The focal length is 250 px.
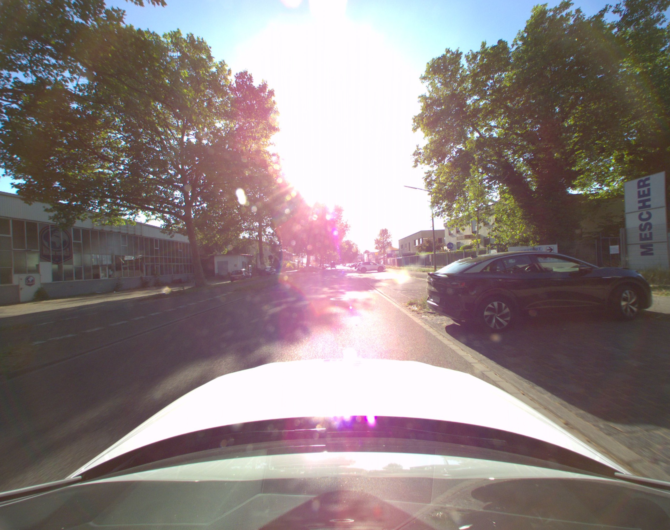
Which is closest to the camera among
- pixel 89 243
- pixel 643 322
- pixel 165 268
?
pixel 643 322

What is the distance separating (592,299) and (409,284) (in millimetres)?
11615

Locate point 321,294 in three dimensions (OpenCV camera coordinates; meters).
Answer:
(-0.93, 1.59, 13.06)

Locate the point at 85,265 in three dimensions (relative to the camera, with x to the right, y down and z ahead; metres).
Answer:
(-24.68, 0.22, 24.33)

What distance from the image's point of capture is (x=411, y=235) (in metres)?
63.2

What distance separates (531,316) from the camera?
5230 millimetres

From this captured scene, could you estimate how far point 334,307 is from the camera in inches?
364

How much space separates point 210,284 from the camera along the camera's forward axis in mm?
18205

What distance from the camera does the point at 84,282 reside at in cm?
2414

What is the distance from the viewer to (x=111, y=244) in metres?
27.3

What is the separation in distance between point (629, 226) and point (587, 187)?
12960mm

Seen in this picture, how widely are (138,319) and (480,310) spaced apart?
1017cm

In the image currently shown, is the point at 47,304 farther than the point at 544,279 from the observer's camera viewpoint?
Yes

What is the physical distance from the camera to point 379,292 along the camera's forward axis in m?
13.9

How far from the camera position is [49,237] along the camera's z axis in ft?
70.0

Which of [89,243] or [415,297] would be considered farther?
[89,243]

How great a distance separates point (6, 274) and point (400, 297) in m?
28.4

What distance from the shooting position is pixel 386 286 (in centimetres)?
1640

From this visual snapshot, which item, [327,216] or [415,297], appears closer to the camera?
[415,297]

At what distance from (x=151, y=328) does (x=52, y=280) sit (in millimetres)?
24103

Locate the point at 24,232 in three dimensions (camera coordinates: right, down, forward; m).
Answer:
(-24.68, -2.40, 19.64)

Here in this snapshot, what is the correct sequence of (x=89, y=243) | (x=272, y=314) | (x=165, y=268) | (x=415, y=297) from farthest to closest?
1. (x=165, y=268)
2. (x=89, y=243)
3. (x=415, y=297)
4. (x=272, y=314)

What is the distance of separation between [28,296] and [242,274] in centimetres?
1654
